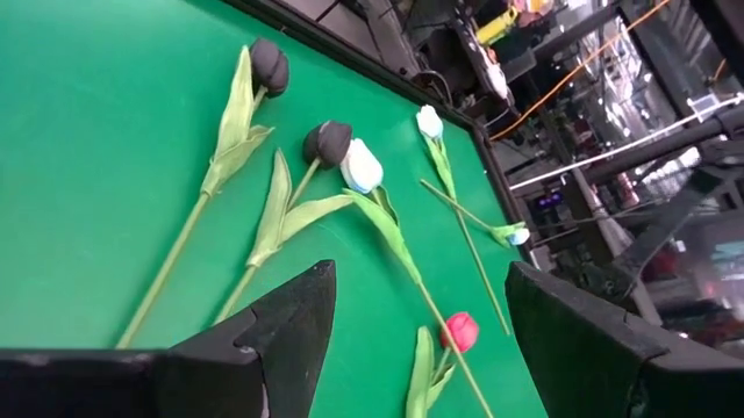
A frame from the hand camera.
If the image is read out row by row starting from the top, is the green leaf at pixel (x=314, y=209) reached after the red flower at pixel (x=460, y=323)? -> no
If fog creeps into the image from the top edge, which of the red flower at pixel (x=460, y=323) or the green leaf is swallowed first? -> the green leaf
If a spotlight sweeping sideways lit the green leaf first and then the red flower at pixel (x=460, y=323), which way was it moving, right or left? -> right
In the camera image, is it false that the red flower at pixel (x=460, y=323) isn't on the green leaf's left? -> no
